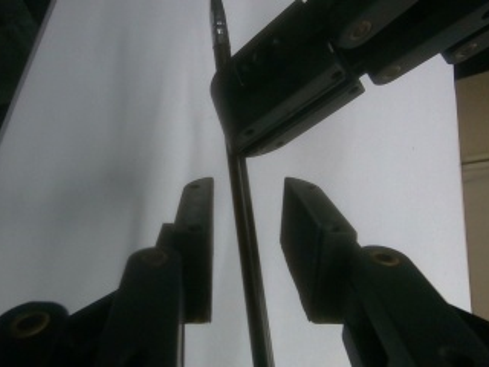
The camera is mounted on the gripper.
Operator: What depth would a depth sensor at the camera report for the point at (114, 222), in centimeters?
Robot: 12.1
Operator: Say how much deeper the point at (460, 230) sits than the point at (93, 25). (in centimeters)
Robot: 31.5
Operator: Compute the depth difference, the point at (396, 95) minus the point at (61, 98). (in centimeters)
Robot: 22.2
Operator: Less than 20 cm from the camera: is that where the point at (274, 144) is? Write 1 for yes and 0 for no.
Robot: 1
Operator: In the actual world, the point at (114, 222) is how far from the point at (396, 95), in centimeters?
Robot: 30.6
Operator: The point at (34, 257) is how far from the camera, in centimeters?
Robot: 10.1
